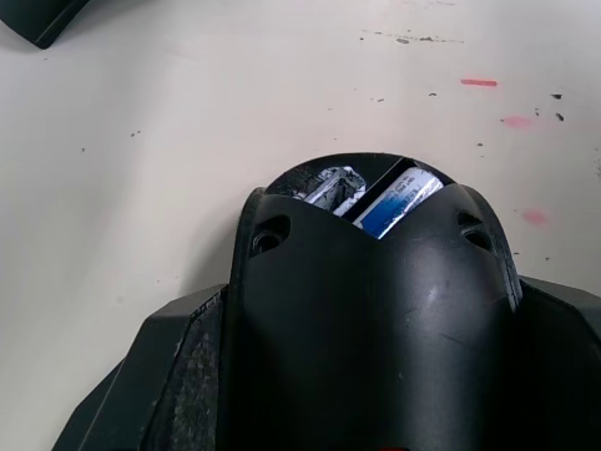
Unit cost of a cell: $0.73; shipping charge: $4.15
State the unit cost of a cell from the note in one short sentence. The unit cost of a cell is $0.73.
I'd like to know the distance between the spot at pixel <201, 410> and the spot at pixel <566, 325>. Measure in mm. 56 mm
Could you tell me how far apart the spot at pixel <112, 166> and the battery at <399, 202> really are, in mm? 84 mm
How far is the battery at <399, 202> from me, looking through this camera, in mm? 101 mm
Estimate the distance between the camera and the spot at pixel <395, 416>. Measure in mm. 74 mm
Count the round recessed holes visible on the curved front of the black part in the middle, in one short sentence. There are two round recessed holes.
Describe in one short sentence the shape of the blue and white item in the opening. It is a cylinder.
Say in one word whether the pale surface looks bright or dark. Bright
